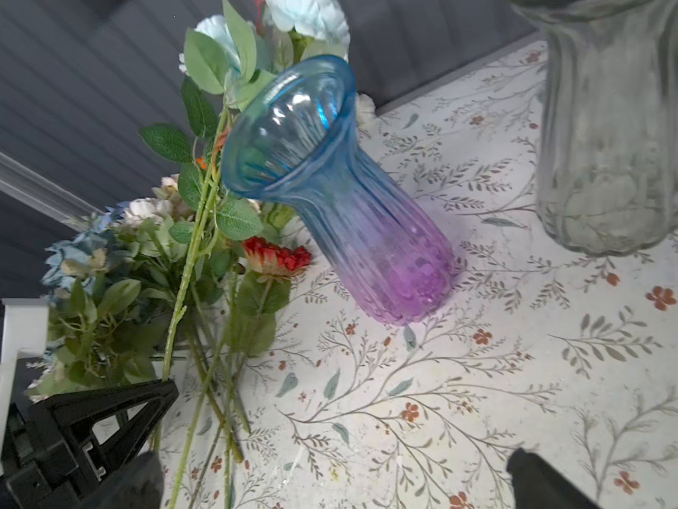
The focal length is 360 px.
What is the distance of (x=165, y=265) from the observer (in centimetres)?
52.3

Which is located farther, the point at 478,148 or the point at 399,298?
the point at 478,148

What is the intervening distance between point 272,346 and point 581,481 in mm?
324

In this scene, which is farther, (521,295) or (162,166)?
(162,166)

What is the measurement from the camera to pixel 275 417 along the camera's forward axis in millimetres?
391

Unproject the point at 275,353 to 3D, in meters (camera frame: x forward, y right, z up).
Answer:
(0.434, -0.078, -0.114)

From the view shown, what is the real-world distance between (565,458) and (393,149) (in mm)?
367

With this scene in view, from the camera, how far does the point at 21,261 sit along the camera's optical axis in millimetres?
715

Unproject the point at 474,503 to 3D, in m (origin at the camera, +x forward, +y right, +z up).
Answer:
(0.262, 0.102, -0.177)

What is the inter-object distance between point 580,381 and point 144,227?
528 mm

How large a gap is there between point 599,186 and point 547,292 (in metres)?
0.096

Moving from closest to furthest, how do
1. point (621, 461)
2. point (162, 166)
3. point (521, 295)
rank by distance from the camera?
point (621, 461), point (521, 295), point (162, 166)

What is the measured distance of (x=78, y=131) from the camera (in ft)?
2.113

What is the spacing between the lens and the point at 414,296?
0.307 metres

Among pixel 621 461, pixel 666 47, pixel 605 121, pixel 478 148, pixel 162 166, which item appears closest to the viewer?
pixel 666 47

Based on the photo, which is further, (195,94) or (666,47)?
(195,94)

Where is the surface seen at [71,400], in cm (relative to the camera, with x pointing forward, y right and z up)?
(24.2, -18.4, -9.5)

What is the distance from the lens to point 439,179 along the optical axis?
1.376 feet

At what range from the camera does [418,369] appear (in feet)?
1.085

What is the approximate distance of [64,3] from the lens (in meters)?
0.472

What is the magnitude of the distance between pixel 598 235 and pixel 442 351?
15.2cm

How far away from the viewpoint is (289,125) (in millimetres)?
252

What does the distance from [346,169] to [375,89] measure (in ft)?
1.252
